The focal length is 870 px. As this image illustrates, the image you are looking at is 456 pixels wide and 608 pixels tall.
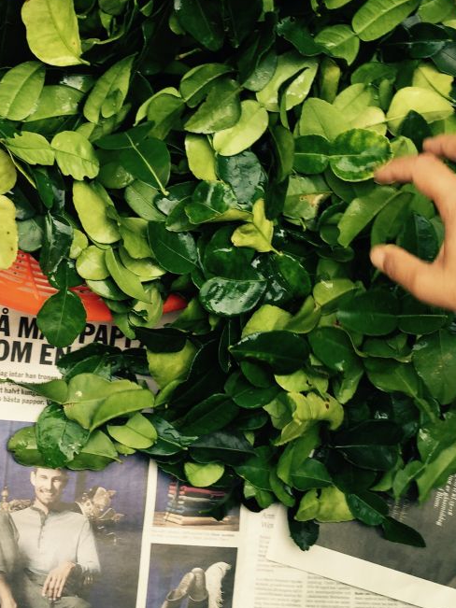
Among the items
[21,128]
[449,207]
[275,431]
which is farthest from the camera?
[275,431]

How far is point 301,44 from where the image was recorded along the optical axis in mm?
573

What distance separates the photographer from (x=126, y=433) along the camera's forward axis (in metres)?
0.64

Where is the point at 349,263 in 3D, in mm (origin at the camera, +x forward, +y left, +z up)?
(618, -85, 29)

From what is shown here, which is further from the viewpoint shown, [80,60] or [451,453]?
[451,453]

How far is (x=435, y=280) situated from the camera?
1.54ft

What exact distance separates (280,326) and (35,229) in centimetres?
18

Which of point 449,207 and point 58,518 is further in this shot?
point 58,518

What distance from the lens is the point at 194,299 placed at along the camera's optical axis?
0.62 m

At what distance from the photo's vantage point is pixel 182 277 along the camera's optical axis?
2.00ft

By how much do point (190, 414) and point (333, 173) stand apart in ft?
0.65

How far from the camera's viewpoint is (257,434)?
0.67 m

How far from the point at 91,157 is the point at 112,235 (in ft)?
0.19

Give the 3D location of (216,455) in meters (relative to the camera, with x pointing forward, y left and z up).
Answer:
(0.66, 0.01, -0.11)

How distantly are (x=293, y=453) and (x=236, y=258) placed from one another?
0.15 metres

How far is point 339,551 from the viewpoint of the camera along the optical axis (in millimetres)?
747

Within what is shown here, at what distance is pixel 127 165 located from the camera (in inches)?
22.5

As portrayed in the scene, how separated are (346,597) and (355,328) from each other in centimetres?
29

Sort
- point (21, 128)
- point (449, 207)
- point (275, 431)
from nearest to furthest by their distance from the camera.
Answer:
point (449, 207) → point (21, 128) → point (275, 431)

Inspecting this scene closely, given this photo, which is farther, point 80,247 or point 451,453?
point 451,453

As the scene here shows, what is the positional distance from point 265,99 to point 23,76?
0.53ft

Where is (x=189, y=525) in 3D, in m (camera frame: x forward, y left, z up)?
(0.72, 0.03, -0.18)

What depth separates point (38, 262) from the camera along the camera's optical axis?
632 mm
